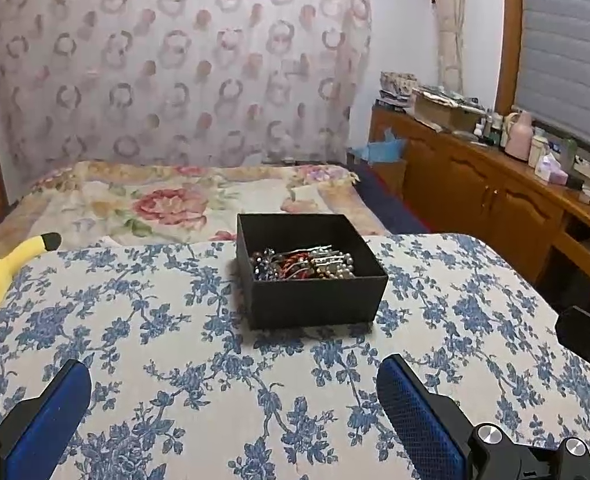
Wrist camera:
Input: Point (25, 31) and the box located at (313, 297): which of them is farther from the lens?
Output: That's point (25, 31).
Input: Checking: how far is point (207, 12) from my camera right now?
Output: It's 171 centimetres away.
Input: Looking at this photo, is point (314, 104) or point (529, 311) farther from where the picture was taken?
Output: point (314, 104)
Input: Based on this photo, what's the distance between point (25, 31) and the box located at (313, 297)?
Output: That's roughly 223 centimetres.
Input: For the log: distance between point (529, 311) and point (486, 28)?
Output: Looks like 208 centimetres.
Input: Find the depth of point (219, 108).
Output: The camera is 202 centimetres from point (219, 108).
